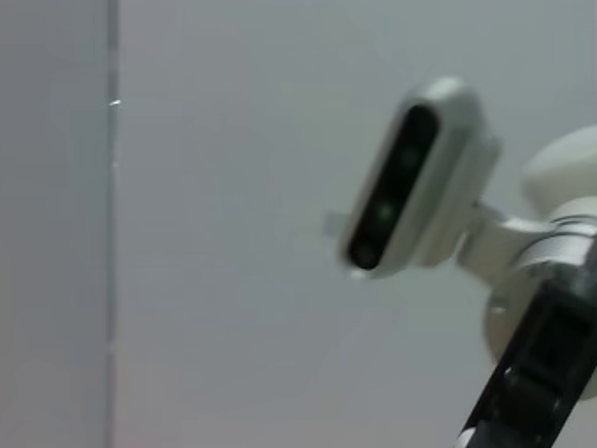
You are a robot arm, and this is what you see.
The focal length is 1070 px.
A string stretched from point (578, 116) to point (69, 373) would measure 455 mm.
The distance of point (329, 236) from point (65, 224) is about 216 mm.
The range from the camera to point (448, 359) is 833 mm.
